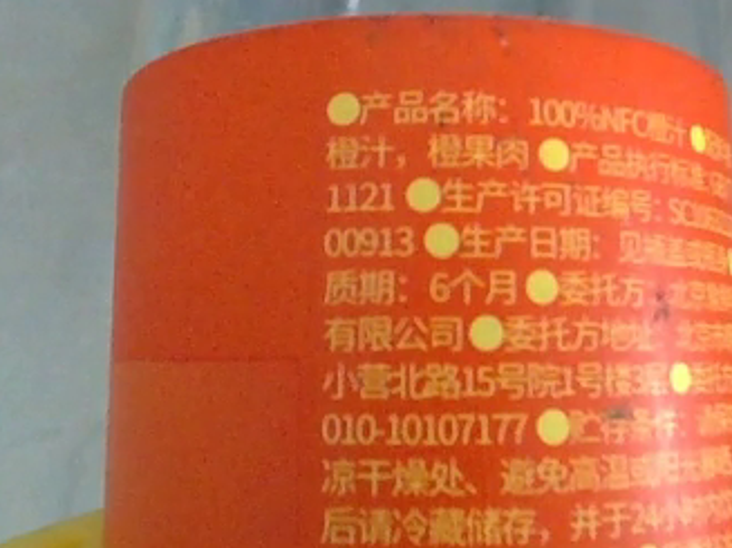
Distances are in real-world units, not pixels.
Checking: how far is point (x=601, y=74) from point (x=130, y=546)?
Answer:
~4.7 centimeters
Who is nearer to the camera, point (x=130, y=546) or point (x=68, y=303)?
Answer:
point (x=130, y=546)
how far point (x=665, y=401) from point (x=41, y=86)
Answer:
~48.7 centimeters
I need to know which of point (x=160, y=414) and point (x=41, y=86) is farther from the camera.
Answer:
point (x=41, y=86)
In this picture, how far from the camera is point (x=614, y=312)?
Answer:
~5.8 centimeters
